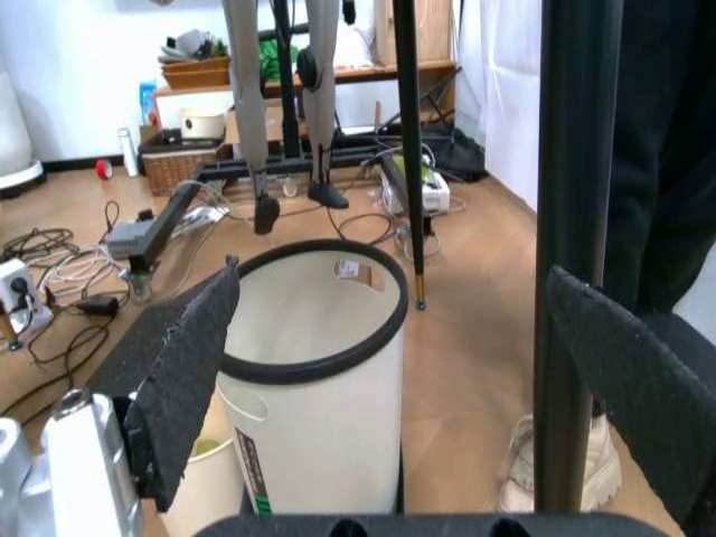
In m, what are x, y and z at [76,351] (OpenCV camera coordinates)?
(-0.833, 0.181, 1.069)

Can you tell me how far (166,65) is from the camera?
2.046 meters

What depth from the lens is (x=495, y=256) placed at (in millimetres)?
1361

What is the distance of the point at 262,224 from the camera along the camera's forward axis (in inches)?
47.04

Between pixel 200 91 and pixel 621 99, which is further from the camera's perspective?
pixel 200 91

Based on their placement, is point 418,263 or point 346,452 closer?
point 346,452

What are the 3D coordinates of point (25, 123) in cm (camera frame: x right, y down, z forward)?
(-216.6, -72.2, 234.6)

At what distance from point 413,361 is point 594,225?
0.732 m

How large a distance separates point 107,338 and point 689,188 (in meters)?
1.442

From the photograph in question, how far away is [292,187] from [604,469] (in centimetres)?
160.5

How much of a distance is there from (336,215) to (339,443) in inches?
55.59

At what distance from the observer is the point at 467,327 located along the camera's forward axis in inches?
42.19

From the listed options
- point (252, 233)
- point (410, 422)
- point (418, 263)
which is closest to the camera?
point (410, 422)

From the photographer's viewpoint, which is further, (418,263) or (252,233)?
(252,233)

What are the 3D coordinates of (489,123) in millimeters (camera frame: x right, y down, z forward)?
(663, -547, 1794)

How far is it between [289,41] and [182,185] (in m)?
0.690

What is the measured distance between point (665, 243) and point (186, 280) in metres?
1.375

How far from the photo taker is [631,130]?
53.8 cm

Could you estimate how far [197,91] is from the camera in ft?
6.912

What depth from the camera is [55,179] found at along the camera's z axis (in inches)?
94.17

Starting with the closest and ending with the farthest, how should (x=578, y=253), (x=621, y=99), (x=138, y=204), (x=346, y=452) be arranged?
1. (x=578, y=253)
2. (x=346, y=452)
3. (x=621, y=99)
4. (x=138, y=204)

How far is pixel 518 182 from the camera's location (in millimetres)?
1600

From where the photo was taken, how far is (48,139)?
2.388m
